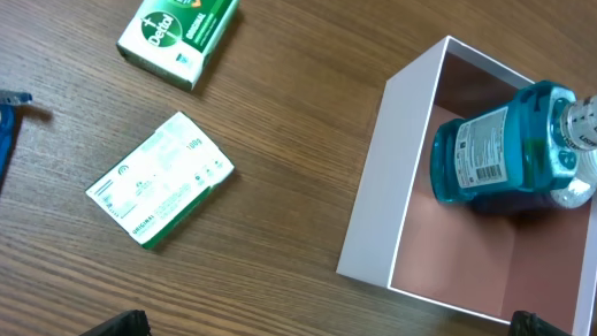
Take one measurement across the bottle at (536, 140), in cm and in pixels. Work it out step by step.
Real size ≈ 7.2 cm
Edges: (516, 95), (557, 188)
Apparent size = √((557 − 516)² + (188 − 95)²) = 102 px
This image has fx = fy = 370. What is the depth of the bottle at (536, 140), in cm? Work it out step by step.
Depth = focal length × real size / apparent size = 370 × 7.2 / 102 = 26.1 cm
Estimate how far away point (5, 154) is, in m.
0.248
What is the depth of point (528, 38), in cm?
43.1
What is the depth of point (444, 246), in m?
0.363
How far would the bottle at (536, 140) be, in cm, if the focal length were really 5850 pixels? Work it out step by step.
Depth = focal length × real size / apparent size = 5850 × 7.2 / 102 = 412.9 cm
